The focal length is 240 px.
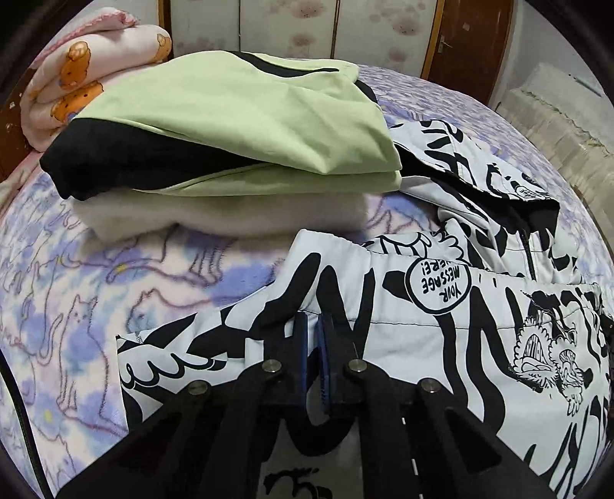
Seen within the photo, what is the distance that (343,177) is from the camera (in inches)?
5.07

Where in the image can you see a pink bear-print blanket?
(88, 69)

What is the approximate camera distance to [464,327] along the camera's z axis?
0.123 metres

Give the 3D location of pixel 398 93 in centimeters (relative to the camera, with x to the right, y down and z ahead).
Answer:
(24.7, -44.7, 48.1)

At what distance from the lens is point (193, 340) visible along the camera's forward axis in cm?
10.7

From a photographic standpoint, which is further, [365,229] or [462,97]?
[462,97]

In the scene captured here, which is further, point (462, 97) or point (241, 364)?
point (462, 97)

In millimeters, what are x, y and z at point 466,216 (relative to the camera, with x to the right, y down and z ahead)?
(139, -38, 167)

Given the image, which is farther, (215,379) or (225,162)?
(225,162)

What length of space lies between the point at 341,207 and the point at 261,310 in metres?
0.083

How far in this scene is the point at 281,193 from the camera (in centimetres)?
13.8

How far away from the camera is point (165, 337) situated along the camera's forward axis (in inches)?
4.20

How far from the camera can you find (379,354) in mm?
113

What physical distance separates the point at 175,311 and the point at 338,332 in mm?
101

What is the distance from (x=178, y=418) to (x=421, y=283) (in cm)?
14.6

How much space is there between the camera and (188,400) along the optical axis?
0.058 meters

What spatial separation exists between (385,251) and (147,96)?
20.2 cm

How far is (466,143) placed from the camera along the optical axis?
225mm
